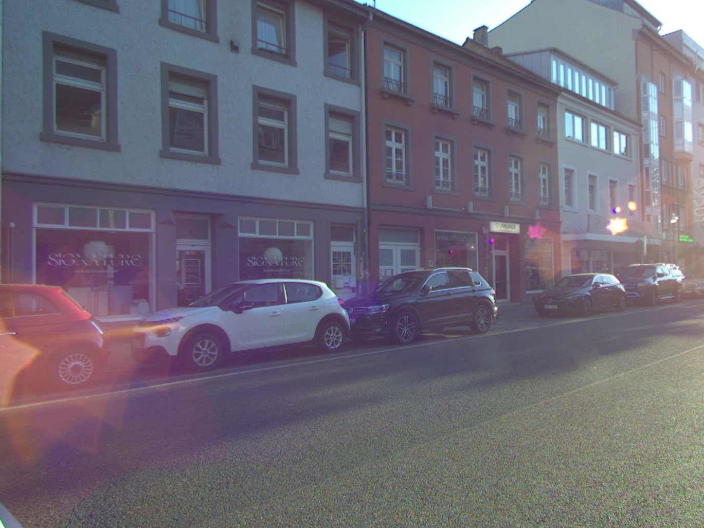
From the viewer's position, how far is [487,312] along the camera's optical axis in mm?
12742

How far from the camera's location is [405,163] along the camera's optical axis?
17.7 m

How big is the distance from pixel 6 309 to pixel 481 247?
52.4 feet

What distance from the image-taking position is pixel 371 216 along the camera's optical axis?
53.6 feet

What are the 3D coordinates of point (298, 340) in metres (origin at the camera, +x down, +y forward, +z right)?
(1.36, 9.64, -0.97)

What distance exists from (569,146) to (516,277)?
7.70 metres

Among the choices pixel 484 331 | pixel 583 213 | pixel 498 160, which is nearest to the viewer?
pixel 484 331

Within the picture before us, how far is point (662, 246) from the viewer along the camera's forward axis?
28910mm

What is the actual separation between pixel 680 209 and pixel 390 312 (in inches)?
1270

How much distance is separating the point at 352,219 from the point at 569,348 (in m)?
8.28

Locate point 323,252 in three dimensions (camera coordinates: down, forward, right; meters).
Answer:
(-0.34, 15.31, -0.82)

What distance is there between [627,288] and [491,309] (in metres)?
10.7

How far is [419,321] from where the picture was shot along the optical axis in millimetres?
11224

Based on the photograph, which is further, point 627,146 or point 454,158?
point 627,146

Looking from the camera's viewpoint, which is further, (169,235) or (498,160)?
(498,160)

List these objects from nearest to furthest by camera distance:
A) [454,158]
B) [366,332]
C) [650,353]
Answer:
[650,353]
[366,332]
[454,158]

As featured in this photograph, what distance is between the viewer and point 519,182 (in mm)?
22032

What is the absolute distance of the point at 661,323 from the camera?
43.5ft

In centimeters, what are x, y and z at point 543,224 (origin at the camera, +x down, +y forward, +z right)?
(-172, 2268, 874)

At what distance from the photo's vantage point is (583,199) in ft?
82.6

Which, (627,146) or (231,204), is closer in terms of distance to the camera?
(231,204)

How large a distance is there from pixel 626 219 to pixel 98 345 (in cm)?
2841

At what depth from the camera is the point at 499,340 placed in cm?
1132
